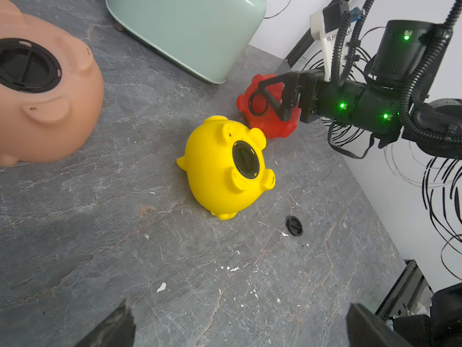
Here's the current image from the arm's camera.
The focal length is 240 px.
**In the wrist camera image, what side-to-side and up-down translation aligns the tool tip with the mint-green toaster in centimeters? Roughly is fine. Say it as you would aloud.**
left eight centimetres and up fourteen centimetres

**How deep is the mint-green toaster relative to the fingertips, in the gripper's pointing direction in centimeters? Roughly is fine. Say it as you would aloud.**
thirty-seven centimetres

